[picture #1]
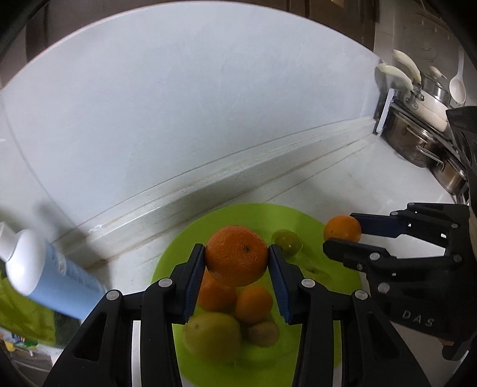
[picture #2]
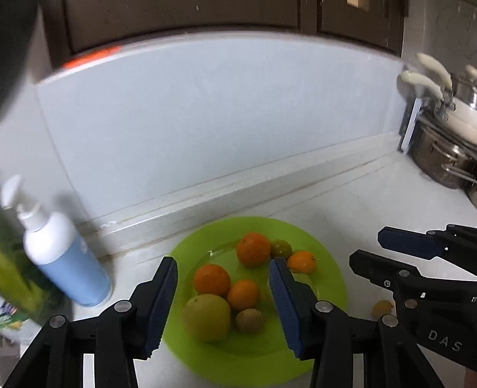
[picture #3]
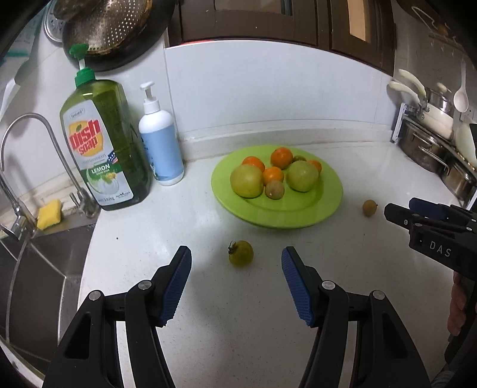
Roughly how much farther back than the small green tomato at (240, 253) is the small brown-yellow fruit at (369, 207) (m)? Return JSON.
{"estimate_m": 0.04}
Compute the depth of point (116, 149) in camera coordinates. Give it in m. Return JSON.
{"estimate_m": 0.22}
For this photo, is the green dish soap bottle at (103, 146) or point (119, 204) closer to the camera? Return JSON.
{"estimate": "green dish soap bottle at (103, 146)"}
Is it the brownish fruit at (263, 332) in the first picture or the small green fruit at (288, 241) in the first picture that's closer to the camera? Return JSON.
{"estimate": "brownish fruit"}
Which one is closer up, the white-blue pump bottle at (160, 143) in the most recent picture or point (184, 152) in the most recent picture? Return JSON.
{"estimate": "white-blue pump bottle at (160, 143) in the most recent picture"}
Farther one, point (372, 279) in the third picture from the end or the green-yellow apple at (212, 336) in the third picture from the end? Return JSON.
{"estimate": "green-yellow apple at (212, 336) in the third picture from the end"}
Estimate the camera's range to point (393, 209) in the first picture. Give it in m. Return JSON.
{"estimate_m": 0.24}
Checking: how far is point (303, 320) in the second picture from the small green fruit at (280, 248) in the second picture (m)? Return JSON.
{"estimate_m": 0.21}
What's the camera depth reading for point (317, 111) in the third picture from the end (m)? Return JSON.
{"estimate_m": 0.26}
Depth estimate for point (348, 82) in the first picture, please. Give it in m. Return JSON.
{"estimate_m": 0.25}
